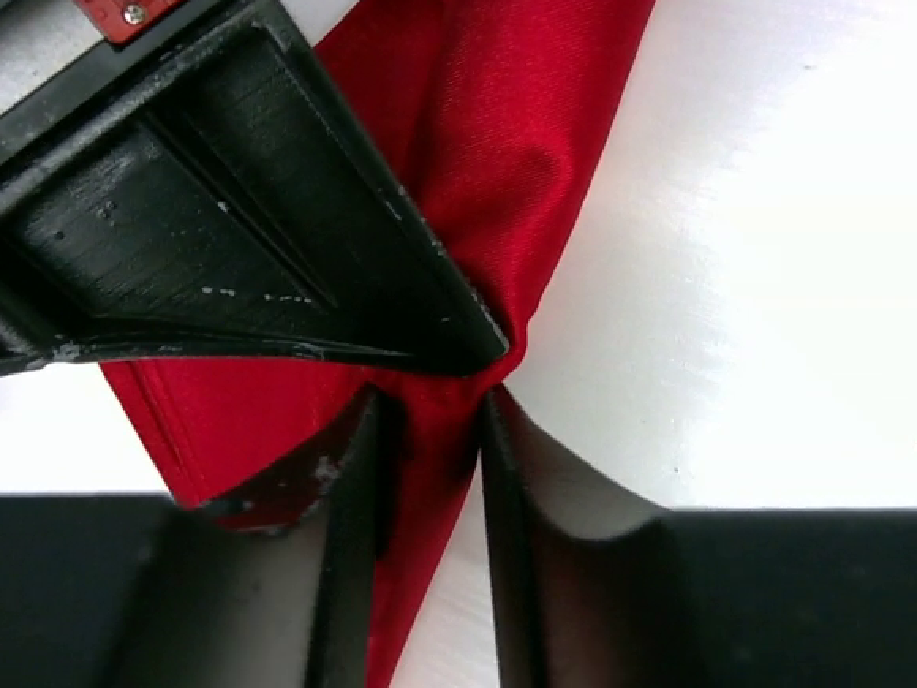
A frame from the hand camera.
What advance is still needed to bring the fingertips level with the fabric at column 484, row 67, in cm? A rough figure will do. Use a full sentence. The remaining forward travel before the fingers are even with the fabric is 4 centimetres.
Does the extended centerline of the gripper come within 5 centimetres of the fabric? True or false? false
